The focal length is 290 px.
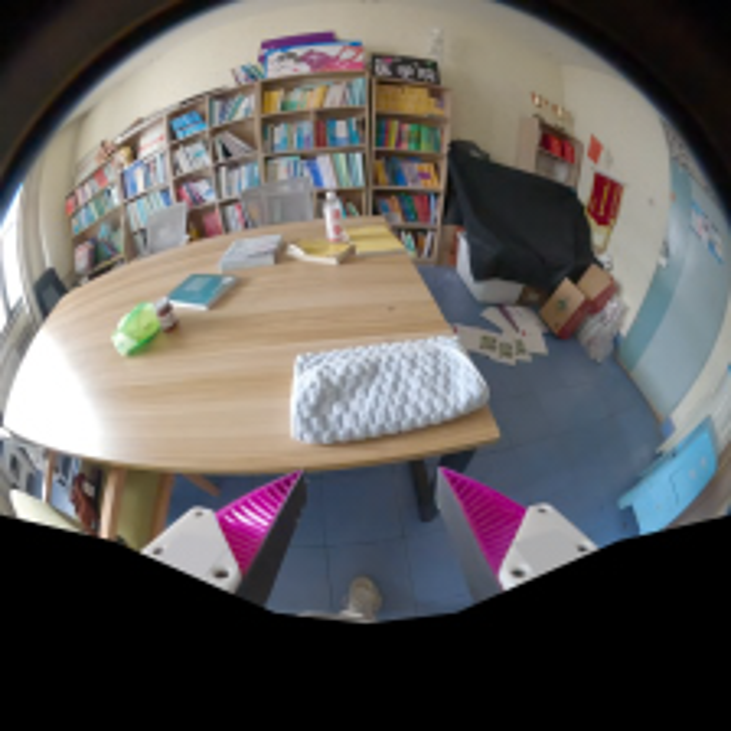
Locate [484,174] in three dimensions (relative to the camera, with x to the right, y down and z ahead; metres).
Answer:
(0.944, -1.513, 1.744)

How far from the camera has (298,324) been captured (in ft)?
2.26

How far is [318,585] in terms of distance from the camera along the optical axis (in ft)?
2.67

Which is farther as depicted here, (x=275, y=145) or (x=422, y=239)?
(x=422, y=239)

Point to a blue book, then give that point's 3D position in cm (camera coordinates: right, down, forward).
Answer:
(203,292), at (-51.8, -23.3, 78.7)

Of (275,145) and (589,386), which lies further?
(275,145)

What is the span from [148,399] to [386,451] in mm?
546

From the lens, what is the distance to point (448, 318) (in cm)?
186.9

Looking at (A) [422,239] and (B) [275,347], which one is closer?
(B) [275,347]

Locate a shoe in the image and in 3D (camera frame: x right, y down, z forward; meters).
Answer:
[360, 598], at (-0.017, 0.737, 0.666)

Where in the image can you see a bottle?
(331, 220)

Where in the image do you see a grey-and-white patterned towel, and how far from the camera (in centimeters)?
(389, 389), 49.9 centimeters

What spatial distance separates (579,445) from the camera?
1.16 m

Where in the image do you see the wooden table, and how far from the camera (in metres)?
[197, 376], 0.566 metres

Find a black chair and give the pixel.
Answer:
(47, 292)

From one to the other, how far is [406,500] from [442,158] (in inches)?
93.76

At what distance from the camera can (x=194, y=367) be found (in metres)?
0.59

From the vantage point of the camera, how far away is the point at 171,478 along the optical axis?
0.70 metres

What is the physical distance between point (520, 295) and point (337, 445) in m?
2.10

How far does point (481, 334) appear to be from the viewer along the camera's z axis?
5.756 feet

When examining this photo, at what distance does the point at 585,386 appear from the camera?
143.4 centimetres

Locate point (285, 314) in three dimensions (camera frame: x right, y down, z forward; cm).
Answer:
(-21.0, -13.0, 71.8)

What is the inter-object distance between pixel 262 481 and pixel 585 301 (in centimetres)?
223.7
